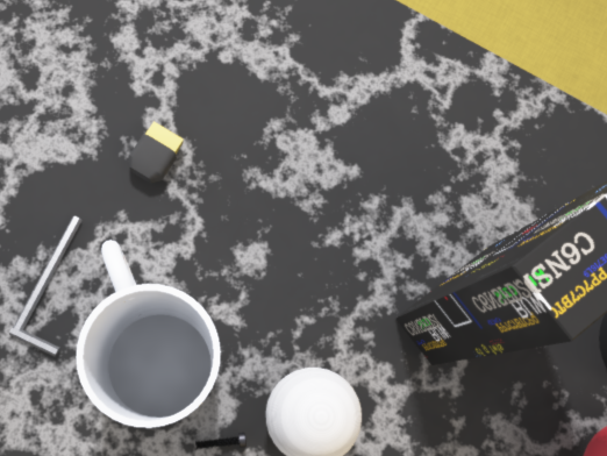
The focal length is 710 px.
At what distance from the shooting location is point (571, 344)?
480 mm

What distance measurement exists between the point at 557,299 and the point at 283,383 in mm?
173

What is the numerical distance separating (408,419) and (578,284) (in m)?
0.189

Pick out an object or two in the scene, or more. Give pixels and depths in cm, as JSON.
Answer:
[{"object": "ball", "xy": [313, 415], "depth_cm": 38.9}, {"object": "mug", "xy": [145, 350], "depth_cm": 43.5}, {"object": "plug", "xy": [155, 154], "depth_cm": 45.5}]

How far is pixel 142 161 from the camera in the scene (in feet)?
1.485

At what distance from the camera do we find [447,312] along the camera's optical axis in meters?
0.386

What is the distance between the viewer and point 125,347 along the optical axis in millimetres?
434

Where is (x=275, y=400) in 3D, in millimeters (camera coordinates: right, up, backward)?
(-16, -100, -404)

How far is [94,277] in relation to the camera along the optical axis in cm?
44.6

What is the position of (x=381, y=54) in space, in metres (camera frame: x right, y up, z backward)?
(0.055, 0.122, -0.513)

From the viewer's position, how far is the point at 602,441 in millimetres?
428

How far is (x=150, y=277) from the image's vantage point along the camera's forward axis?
0.451 m

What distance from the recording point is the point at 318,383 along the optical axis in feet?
1.314
